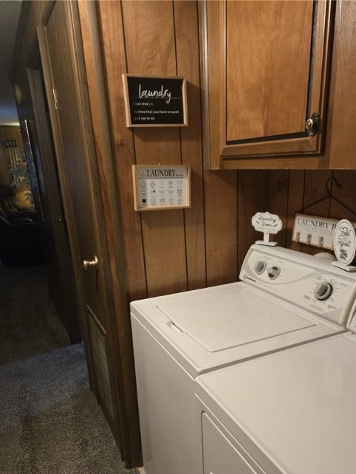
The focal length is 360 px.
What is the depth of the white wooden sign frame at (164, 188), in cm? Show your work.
Endpoints: (132, 188), (190, 188)
Actual span ≈ 23.5 cm
Span in pixels = 190 - 132 = 58 px
Depth = focal length · actual span / span in pixels = 360 · 23.5 / 58 = 145.9 cm
